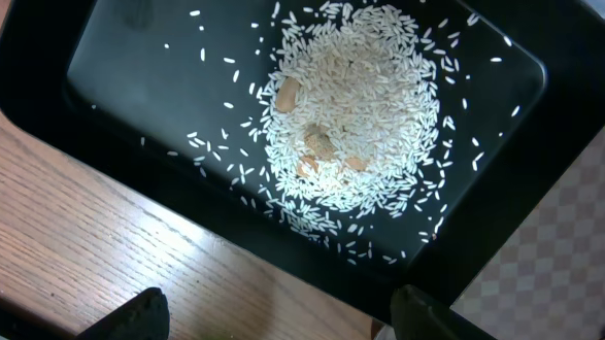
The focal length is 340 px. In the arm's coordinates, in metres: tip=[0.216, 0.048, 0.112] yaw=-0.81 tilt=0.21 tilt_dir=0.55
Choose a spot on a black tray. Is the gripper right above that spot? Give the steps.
Black tray: at (63, 98)
Where the gripper would land: (268, 191)
Gap right in the image ≈ -0.120 m
Gap up in the image ≈ 0.056 m
Image right, in the arm's axes = (cos(yaw), sin(yaw)) = (cos(-0.81), sin(-0.81)) = (0.689, -0.724)
Image up, in the arm's axes = (-sin(yaw), cos(yaw)) = (0.724, 0.689)
Move = gap right * image right + gap up * image up = -0.120 * (0.689, -0.724) + 0.056 * (0.724, 0.689) = (-0.042, 0.125) m
Goal = tip + move = (0.216, 0.048) + (-0.042, 0.125) = (0.174, 0.173) m
Distance to move = sqrt((-0.042)^2 + 0.125^2) = 0.132 m
Lined up (within 0.02 m)? 0.132 >= 0.02, so no
